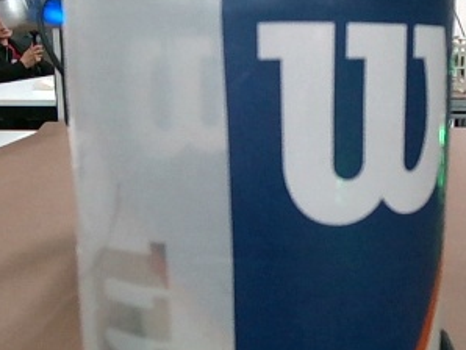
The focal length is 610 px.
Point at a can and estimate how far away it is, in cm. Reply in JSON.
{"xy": [258, 41], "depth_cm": 8.5}
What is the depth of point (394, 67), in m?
0.09
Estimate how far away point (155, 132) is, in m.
0.09
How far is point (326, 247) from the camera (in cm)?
9.2
